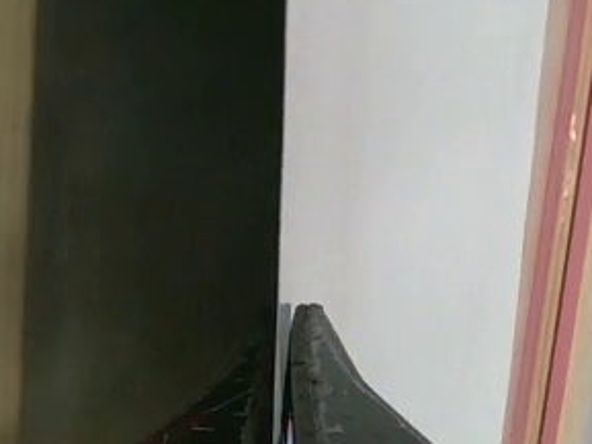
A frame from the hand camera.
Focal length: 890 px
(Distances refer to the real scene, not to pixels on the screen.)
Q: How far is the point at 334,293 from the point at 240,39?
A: 0.086 meters
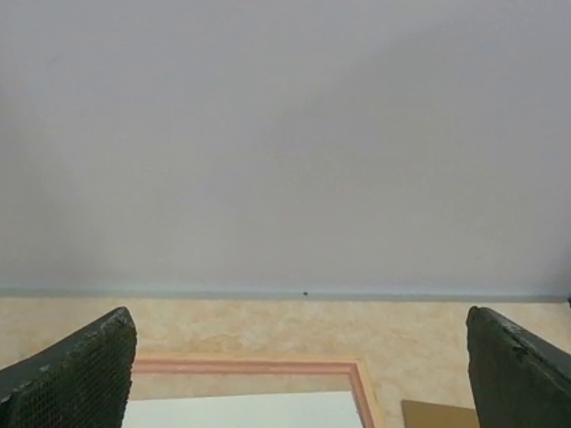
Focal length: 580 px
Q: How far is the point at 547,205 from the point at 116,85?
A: 0.670 meters
